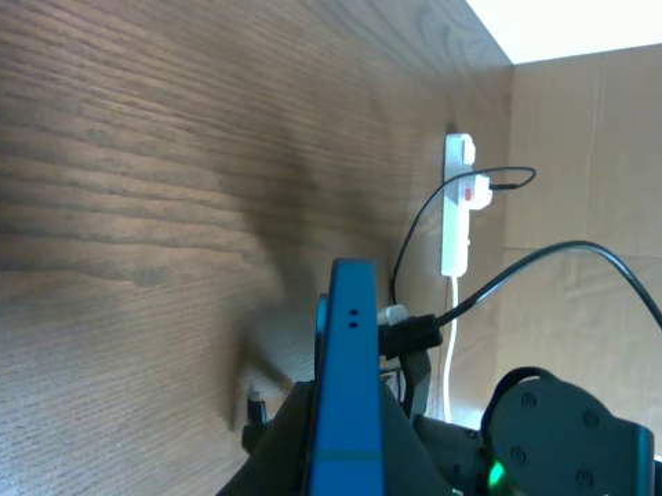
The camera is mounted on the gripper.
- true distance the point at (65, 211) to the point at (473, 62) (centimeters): 70
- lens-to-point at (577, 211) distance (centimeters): 93
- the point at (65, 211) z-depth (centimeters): 21
